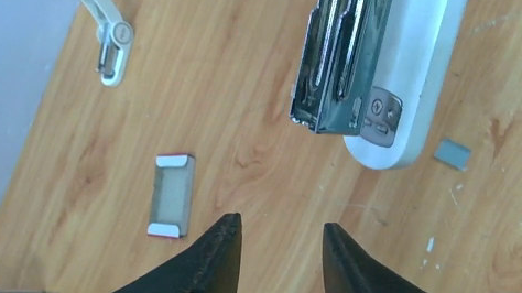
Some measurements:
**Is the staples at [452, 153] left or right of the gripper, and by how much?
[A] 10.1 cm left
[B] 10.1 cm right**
[B] 10.1 cm right

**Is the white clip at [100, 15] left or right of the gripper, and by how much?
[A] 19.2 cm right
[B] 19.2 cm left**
[B] 19.2 cm left

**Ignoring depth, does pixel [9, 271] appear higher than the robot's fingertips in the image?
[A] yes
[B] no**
[B] no

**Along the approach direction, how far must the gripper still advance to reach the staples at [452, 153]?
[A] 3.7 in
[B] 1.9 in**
[A] 3.7 in

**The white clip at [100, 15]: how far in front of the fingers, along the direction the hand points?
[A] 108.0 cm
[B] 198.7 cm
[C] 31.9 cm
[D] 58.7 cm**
[C] 31.9 cm

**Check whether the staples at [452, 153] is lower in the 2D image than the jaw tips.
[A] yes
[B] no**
[B] no

